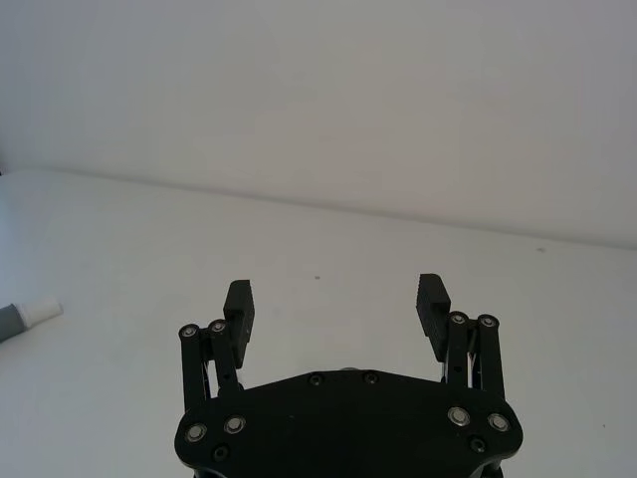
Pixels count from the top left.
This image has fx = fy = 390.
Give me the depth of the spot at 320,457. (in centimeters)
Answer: Around 9.7 cm.
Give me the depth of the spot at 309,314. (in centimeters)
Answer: Around 37.2 cm.
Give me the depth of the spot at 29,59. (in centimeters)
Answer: Around 56.8 cm.
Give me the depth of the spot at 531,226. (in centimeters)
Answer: Around 51.2 cm.
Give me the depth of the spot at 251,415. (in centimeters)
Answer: Around 11.0 cm.
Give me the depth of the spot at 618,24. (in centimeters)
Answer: Around 38.7 cm.
